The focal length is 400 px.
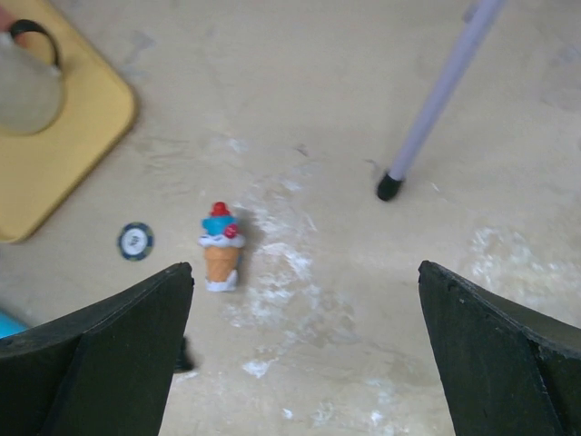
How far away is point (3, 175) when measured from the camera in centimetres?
45.8

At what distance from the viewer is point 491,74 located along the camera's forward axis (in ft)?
1.12

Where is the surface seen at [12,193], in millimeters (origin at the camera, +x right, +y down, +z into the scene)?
(-311, -28, 450)

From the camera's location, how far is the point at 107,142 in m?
0.42

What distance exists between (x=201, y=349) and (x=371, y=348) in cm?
15.6

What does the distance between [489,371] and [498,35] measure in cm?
35.3

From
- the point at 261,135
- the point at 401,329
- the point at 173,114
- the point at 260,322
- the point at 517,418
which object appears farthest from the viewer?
the point at 173,114

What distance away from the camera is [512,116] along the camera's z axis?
0.33 meters

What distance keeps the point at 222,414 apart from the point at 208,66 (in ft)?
1.12

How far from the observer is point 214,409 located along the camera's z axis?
35.6 cm

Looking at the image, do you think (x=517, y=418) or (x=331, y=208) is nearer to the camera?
(x=517, y=418)

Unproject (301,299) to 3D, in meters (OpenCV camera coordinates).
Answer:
(0.011, 0.073, 0.352)

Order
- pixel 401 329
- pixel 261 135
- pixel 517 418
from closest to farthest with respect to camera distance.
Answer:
pixel 517 418, pixel 401 329, pixel 261 135

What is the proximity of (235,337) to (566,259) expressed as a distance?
288 millimetres

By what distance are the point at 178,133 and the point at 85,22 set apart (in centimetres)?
19.5

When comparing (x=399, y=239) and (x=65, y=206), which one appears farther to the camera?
(x=65, y=206)

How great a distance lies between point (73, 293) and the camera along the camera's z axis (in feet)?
1.35

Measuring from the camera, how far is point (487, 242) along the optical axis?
0.32 meters

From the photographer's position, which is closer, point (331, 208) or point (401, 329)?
point (401, 329)

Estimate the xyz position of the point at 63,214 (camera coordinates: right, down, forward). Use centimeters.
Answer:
(-24.4, -0.3, 43.2)

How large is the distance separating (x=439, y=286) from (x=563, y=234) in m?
0.25

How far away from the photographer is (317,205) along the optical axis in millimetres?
362

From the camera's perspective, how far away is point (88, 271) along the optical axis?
412 millimetres
